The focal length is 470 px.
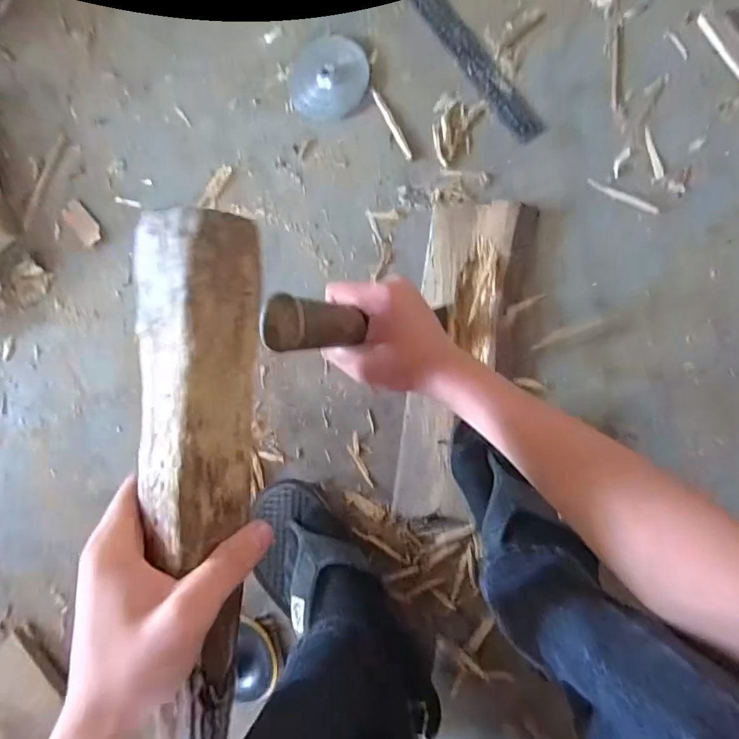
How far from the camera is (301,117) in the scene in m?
0.548

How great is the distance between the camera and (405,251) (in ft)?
1.717

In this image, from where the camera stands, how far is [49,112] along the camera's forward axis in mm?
598

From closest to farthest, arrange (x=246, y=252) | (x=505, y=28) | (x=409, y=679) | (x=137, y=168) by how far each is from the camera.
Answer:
(x=246, y=252) < (x=409, y=679) < (x=505, y=28) < (x=137, y=168)

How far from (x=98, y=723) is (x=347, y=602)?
0.883ft

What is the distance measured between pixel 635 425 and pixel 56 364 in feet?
2.176

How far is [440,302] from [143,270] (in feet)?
1.060

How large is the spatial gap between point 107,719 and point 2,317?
560mm

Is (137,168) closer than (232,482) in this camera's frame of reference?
No

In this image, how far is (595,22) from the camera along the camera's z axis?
50.7 centimetres

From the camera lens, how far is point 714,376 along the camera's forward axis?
47.2 centimetres

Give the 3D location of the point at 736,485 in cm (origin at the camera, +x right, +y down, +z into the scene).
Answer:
(36.0, 11.4, 46.2)

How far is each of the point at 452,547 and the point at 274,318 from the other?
0.341 m

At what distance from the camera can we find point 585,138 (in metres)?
0.501

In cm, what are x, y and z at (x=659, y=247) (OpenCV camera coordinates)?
(30.2, -12.6, 48.9)

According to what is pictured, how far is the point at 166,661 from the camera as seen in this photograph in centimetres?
22.0

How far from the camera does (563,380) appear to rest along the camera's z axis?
0.486 metres

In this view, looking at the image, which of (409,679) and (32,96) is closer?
(409,679)

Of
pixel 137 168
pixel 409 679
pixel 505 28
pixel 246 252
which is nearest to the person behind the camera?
pixel 246 252

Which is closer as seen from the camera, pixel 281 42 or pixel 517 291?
pixel 517 291

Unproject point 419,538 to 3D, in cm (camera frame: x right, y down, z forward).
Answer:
(5.4, 18.0, 50.2)

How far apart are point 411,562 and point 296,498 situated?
0.139 meters

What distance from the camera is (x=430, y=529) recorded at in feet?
1.647
